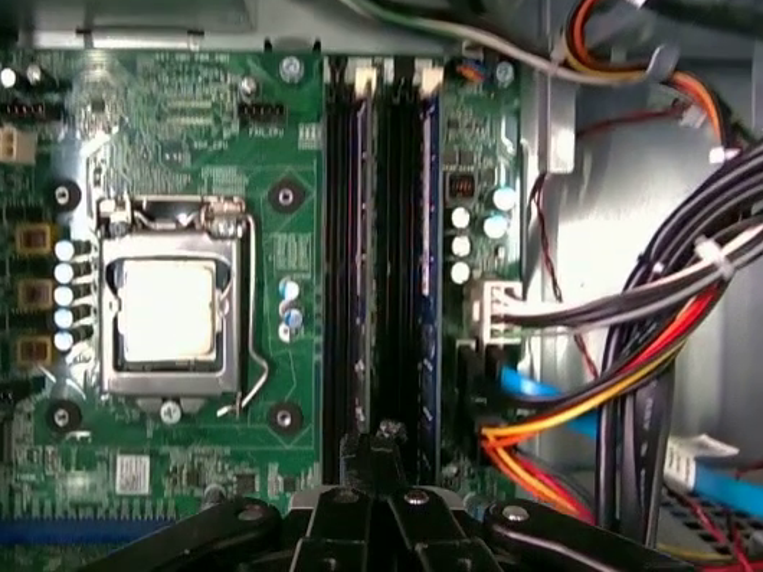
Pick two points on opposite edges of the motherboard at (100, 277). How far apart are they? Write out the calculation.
True size ≈ 16.4 cm
Edges: (100, 51), (100, 542)
Size in the image = 542 - 51 = 491 px
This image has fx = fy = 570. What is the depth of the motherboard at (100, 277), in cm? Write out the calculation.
Distance = focal length × true size / size in the image = 570 × 16.4 / 491 = 19.0 cm
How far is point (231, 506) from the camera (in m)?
0.10
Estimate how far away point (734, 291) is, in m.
0.22
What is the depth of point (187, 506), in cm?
19.3
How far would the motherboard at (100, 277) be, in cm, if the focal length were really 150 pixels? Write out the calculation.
Distance = focal length × true size / size in the image = 150 × 16.4 / 491 = 5.0 cm
